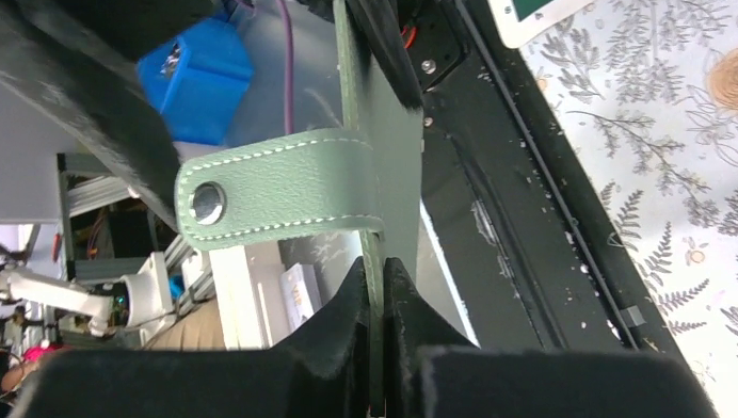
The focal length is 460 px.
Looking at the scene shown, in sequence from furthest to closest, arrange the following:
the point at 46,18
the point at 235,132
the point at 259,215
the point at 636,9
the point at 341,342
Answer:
the point at 235,132
the point at 636,9
the point at 46,18
the point at 259,215
the point at 341,342

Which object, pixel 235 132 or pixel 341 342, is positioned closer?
pixel 341 342

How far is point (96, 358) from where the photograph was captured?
34 millimetres

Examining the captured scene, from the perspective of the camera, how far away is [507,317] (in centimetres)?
39.6

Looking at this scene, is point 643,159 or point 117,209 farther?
point 117,209

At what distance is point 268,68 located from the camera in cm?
69.7

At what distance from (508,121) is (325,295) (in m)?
0.318

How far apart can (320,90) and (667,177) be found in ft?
1.370

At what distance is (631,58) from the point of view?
32.7 cm

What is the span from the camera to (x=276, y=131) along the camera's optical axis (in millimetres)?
674

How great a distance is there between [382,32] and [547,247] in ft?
0.972

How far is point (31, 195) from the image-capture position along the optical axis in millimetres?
2018

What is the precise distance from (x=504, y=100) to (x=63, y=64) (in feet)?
1.151

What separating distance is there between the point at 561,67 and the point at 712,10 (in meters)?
0.103

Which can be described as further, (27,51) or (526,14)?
(526,14)

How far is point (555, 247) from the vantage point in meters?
0.368

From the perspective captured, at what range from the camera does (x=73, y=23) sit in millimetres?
143

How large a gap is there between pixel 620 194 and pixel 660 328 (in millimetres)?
98

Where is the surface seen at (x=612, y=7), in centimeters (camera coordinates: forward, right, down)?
(33.8, 18.3, -15.1)

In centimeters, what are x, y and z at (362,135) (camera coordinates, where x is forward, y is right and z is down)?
(10.5, -0.1, -1.7)

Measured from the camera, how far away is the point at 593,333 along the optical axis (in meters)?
0.345

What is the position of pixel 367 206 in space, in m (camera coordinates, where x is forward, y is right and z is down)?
(0.103, 0.000, -0.001)

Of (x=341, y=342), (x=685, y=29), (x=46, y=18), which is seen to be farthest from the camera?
(x=685, y=29)
